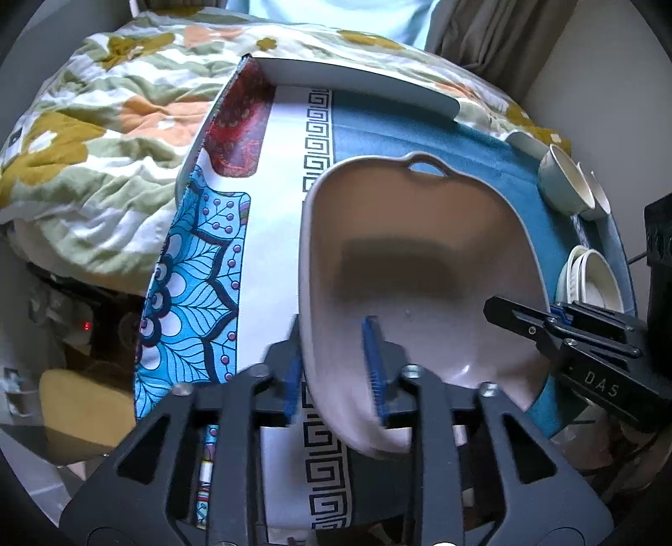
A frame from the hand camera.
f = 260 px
**More than 120 mm between the camera and the pale pink oval dish @ x=420, y=261?**
Yes.

**I want to know how far the patterned mat @ x=277, y=235 is from the camera. A rough figure will do.**
172 mm.

**does the camera sit more than 400 mm from the surface at x=483, y=266**
No.

**Tell me the distance between the camera and the surface at x=268, y=128. A rough figure will do.**
214 mm.

**So how far away from us is the surface at x=234, y=168 in this picture? A rough figure will do.**
188 mm.

**Of the two, the surface at x=468, y=135 and the surface at x=291, y=69, which one is farther back?**
The surface at x=468, y=135.

